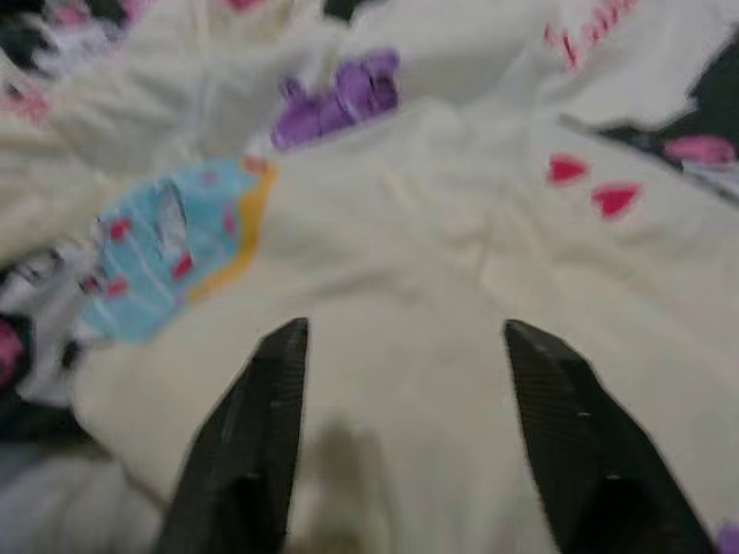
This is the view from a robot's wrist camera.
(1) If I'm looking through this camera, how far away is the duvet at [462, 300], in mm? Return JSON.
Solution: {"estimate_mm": 180}
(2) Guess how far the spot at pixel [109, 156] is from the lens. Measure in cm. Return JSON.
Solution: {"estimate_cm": 30.4}
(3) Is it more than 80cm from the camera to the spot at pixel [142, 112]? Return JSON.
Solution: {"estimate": false}
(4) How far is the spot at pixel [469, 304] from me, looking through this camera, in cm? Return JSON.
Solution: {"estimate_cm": 17.9}
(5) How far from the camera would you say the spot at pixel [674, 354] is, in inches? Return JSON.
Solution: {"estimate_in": 6.3}
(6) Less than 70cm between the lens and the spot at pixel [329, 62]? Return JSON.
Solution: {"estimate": true}
